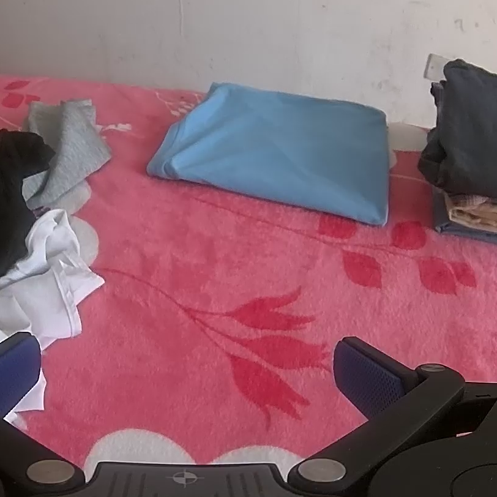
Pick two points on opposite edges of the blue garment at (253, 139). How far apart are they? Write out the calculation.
Real size ≈ 30.1 cm
Opposite edges: (177, 122), (388, 169)
Size in pixels = √((388 - 177)² + (169 - 122)²) = 216 px
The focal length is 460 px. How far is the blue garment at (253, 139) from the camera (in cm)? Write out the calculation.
Distance = focal length × real size / size in pixels = 460 × 30.1 / 216 = 64.1 cm
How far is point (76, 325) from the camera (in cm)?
42.5
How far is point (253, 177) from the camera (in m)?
0.564
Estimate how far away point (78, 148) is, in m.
0.584
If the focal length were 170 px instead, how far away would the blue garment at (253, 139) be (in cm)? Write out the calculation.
Distance = focal length × real size / size in pixels = 170 × 30.1 / 216 = 23.7 cm
